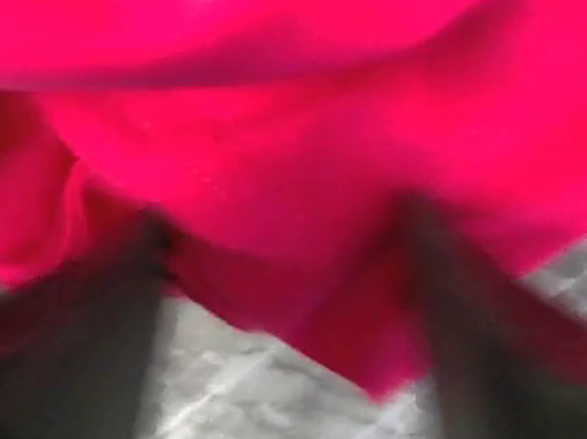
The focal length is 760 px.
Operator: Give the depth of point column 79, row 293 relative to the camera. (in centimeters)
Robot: Depth: 9.7 centimeters.
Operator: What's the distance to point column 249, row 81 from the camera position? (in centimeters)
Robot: About 11.6 centimeters from the camera.
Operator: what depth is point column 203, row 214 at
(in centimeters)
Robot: Looks like 13.5 centimeters.
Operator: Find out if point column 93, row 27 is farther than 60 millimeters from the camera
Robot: Yes
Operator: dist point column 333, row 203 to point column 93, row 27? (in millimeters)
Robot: Close to 51 millimeters.
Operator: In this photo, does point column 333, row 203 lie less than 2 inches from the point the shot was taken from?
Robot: No
